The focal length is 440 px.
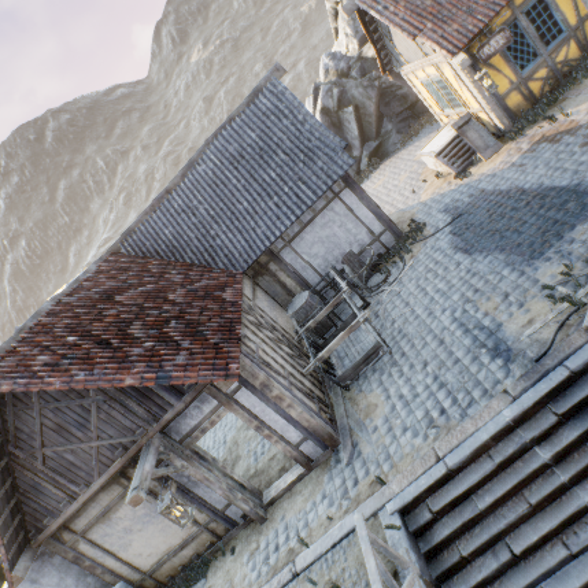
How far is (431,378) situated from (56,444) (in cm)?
699

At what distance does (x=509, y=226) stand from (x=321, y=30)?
6641cm

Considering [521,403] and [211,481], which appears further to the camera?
[211,481]

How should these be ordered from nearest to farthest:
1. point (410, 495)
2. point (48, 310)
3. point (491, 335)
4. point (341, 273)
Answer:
point (410, 495), point (491, 335), point (48, 310), point (341, 273)

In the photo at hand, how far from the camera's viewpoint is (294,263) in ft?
43.0

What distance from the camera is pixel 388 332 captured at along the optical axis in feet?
34.3

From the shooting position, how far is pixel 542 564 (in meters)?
5.92

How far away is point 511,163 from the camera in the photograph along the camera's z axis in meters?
11.5

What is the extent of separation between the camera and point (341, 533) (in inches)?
290

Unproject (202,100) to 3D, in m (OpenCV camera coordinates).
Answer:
(-16.70, -35.10, 77.63)

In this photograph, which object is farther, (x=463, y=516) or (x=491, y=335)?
(x=491, y=335)

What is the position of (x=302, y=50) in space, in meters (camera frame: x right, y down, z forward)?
(1.16, -36.74, 64.38)

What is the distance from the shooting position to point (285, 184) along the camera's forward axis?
39.2 feet

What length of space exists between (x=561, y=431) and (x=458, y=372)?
192 centimetres

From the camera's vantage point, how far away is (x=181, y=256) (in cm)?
1298

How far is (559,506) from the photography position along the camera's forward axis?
6032 mm

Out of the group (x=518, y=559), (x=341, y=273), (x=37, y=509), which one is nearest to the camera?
(x=518, y=559)

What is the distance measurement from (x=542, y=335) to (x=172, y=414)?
21.1 feet

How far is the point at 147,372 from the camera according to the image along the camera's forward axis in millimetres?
7175

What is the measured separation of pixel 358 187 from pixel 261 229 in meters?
3.06

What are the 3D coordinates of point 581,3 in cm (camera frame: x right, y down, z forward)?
(772, -784, 1162)

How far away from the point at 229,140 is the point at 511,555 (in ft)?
38.0

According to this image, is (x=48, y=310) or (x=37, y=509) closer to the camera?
(x=37, y=509)
